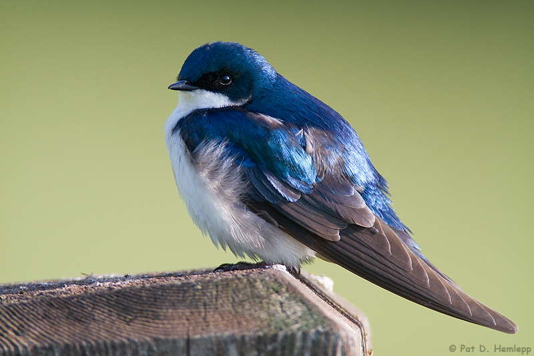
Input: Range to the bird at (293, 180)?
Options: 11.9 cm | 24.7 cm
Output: 24.7 cm
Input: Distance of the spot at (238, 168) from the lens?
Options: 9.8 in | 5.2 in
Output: 9.8 in
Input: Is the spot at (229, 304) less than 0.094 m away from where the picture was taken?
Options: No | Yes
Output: No
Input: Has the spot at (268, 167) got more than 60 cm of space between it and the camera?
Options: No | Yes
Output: No
